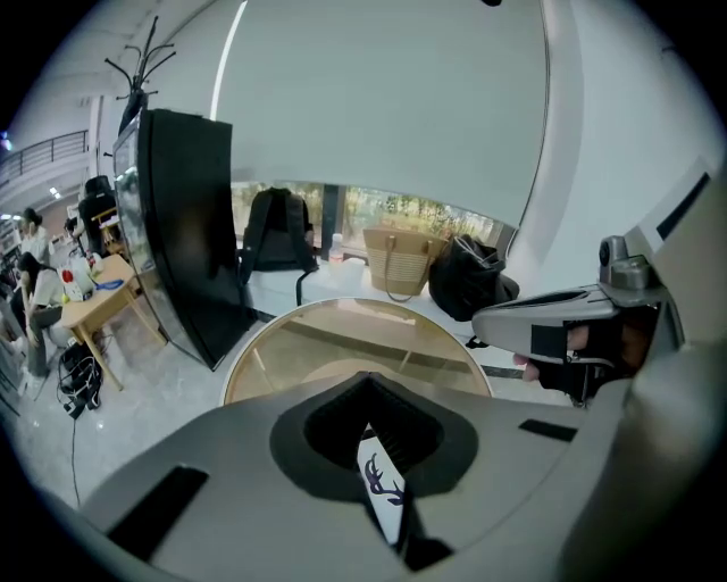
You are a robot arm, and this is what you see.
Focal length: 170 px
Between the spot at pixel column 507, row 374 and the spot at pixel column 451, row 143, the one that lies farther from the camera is the spot at pixel column 507, row 374.
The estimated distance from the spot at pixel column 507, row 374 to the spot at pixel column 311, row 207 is 148.7 cm.
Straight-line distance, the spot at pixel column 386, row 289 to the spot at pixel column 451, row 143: 65.3 cm.
